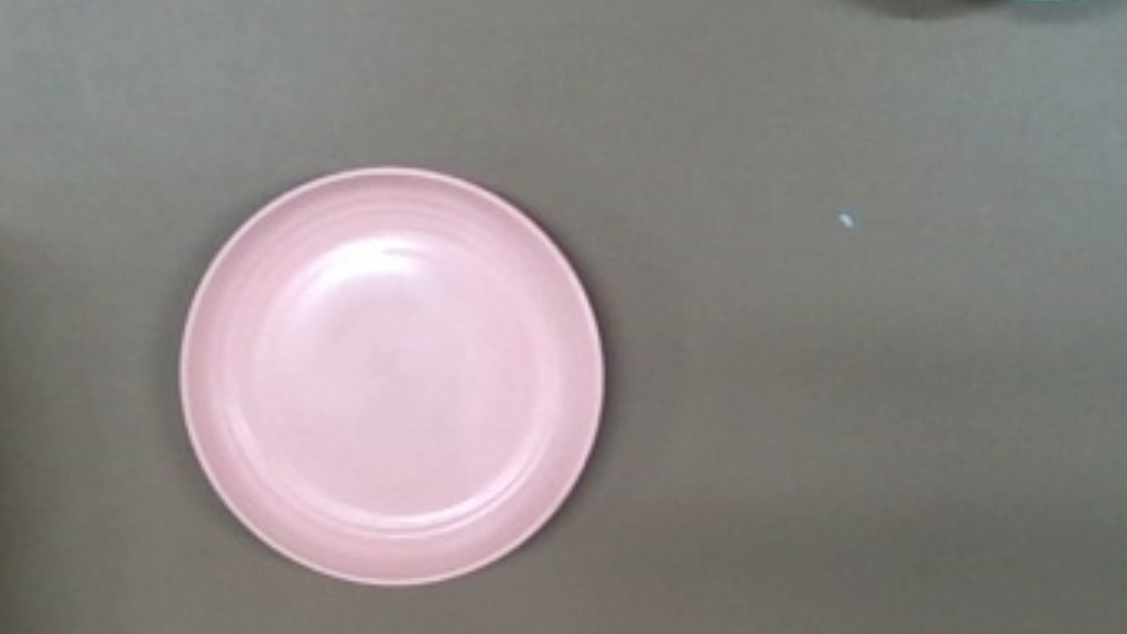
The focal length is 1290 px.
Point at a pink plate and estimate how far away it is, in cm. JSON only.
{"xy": [394, 358], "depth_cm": 62.2}
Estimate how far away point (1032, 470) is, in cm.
61.4
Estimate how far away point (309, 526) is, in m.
0.63
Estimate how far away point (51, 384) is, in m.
0.63
